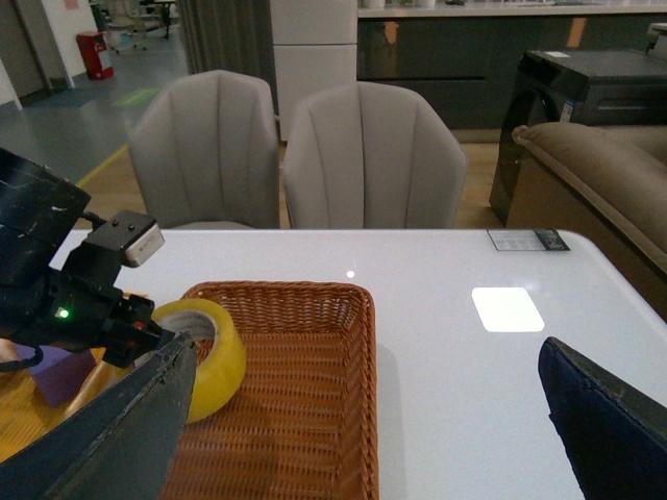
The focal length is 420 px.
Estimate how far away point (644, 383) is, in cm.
52.0
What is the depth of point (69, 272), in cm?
30.1
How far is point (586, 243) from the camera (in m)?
0.801
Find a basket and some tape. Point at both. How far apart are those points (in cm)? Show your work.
Basket: at (295, 436), depth ≈ 43.1 cm
Tape: at (221, 372), depth ≈ 40.6 cm
Offset across the image ≈ 10.2 cm
Depth offset = 43.1 - 40.6 = 2.5 cm
Straight-line distance = √(offset across the image² + depth offset²) = √(10.2² + 2.5²) = 10.5 cm
